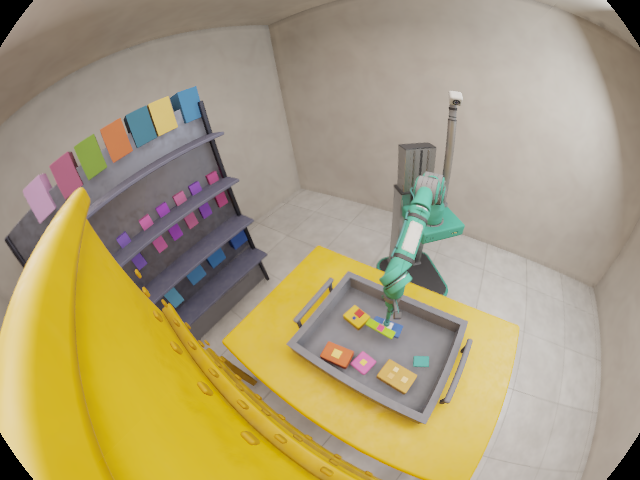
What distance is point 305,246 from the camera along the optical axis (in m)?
2.521

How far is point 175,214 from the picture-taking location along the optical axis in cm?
118.2

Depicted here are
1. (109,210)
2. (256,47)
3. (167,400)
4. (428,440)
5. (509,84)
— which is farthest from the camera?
(256,47)

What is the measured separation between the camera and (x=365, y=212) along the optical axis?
9.364 feet

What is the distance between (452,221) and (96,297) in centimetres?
151.8

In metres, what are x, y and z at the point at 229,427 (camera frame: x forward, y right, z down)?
(0.308, -0.178, 0.368)

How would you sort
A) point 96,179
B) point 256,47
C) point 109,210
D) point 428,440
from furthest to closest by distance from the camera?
1. point 256,47
2. point 109,210
3. point 96,179
4. point 428,440

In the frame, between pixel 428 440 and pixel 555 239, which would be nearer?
pixel 428 440

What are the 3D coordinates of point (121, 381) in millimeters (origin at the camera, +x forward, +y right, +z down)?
(152, -233, 166)

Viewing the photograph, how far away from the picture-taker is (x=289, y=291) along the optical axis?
1.180 metres

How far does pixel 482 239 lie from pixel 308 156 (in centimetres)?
254.1

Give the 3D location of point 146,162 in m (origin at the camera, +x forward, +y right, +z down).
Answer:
(1.021, -1.048, -0.468)

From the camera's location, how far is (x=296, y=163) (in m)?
3.309

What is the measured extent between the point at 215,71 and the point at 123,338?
2.651 meters

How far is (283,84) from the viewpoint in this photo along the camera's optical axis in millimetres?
2482

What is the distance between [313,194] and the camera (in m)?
3.391

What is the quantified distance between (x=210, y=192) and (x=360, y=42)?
202.9 cm

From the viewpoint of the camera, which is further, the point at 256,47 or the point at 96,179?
the point at 256,47

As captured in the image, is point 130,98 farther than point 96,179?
Yes

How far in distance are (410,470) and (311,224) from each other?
102.80 inches

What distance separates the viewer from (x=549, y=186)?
1284mm

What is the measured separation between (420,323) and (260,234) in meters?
2.306

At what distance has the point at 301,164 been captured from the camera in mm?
3258
